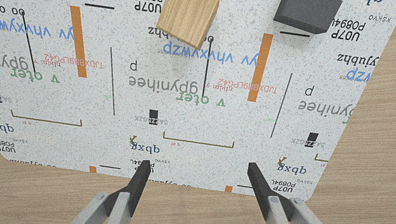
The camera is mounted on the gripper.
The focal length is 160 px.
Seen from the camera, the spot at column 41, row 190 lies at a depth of 10.8 inches.
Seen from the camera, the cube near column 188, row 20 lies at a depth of 5.4 inches.
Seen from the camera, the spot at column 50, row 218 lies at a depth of 11.7 inches.
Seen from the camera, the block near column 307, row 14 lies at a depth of 5.9 inches.
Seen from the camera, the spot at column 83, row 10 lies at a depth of 6.9 inches.
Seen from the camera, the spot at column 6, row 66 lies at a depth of 7.9 inches.
